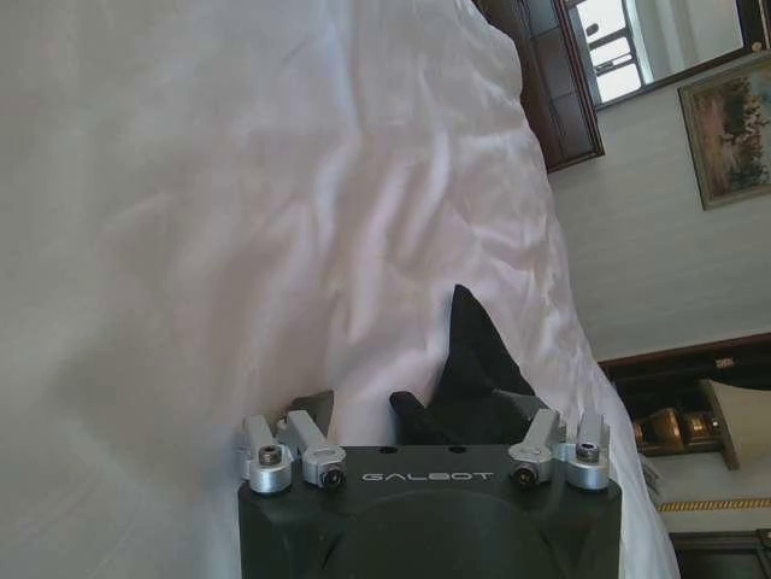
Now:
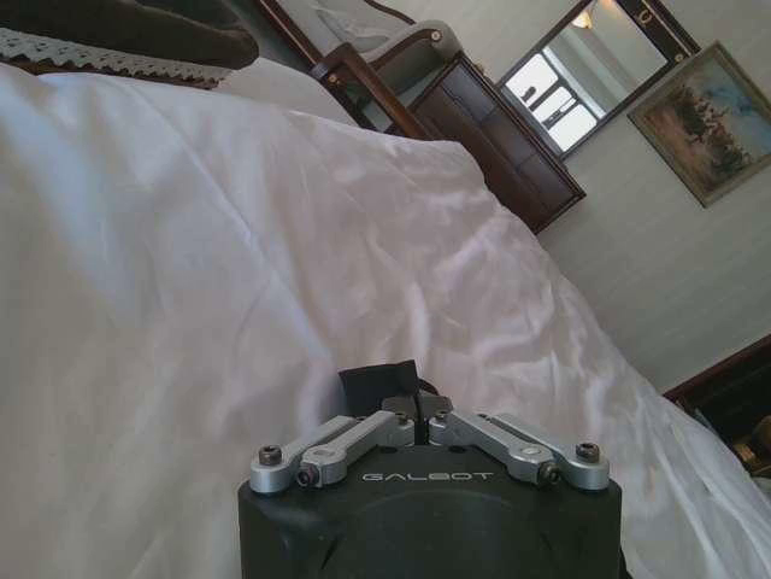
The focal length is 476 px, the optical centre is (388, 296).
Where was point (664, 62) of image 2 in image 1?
[739, 46]
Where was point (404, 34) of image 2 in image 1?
out of view
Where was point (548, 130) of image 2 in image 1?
[595, 75]
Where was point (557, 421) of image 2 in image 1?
[520, 323]
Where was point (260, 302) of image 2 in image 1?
[312, 45]
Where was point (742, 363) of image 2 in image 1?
[668, 360]
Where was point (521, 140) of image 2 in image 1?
[566, 73]
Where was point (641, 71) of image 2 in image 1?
[709, 49]
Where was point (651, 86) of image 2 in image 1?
[715, 66]
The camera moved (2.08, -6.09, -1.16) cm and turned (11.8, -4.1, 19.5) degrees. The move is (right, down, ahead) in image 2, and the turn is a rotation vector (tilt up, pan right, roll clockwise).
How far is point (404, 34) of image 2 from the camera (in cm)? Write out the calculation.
In image 1: out of view, so can't triangulate
Estimated depth ≈ 261.3 cm
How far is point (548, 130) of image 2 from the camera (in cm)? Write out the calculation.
In image 1: (595, 75)
Lens distortion: small
With the camera's turn undone = (595, 75) rotated by (-11.8, 4.1, -19.5) degrees = (551, 122)
Shift in y = 122 − 130 = -8 px, too small to triangulate
Estimated depth ≈ 317.2 cm
